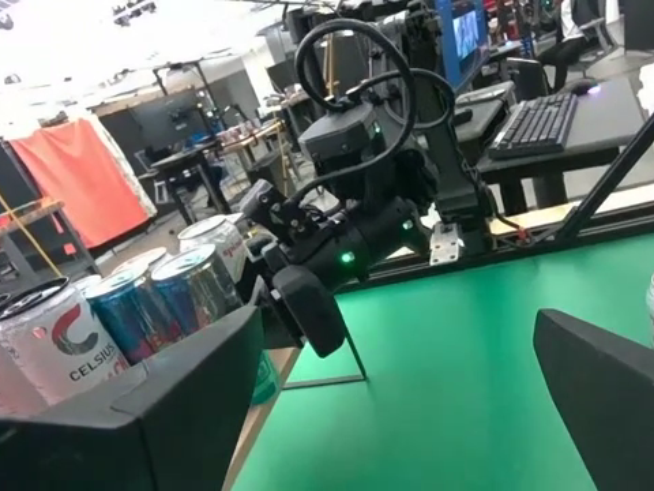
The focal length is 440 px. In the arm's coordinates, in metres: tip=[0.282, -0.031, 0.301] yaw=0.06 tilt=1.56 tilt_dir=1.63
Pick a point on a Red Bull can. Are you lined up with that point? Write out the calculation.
Red Bull can: pixel (194, 284)
Where the gripper would land if lowered vertically: below the picture
Gap right in the picture ≈ -0.167 m
Gap up in the picture ≈ 0.228 m
Picture right, in the arm's axes = (cos(yaw), sin(yaw)) = (cos(0.06), sin(0.06)) = (0.998, 0.060)
Picture up, in the arm's axes = (-sin(yaw), cos(yaw)) = (-0.060, 0.998)
Move = gap right * picture right + gap up * picture up = -0.167 * (0.998, 0.060) + 0.228 * (-0.060, 0.998) = (-0.180, 0.218) m
Goal = tip + move = (0.282, -0.031) + (-0.180, 0.218) = (0.102, 0.187) m
Distance to move = sqrt((-0.180)^2 + 0.218^2) = 0.283 m
Lined up (within 0.02 m)? 0.283 >= 0.02, so no
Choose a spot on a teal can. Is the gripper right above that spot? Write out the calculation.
Teal can: pixel (266, 388)
Where the gripper would land if lowered vertically: below the picture
Gap right in the picture ≈ -0.139 m
Gap up in the picture ≈ 0.213 m
Picture right, in the arm's axes = (cos(yaw), sin(yaw)) = (cos(0.06), sin(0.06)) = (0.998, 0.060)
Picture up, in the arm's axes = (-sin(yaw), cos(yaw)) = (-0.060, 0.998)
Move = gap right * picture right + gap up * picture up = -0.139 * (0.998, 0.060) + 0.213 * (-0.060, 0.998) = (-0.152, 0.204) m
Goal = tip + move = (0.282, -0.031) + (-0.152, 0.204) = (0.130, 0.173) m
Distance to move = sqrt((-0.152)^2 + 0.204^2) = 0.254 m
Lined up (within 0.02 m)? 0.254 >= 0.02, so no
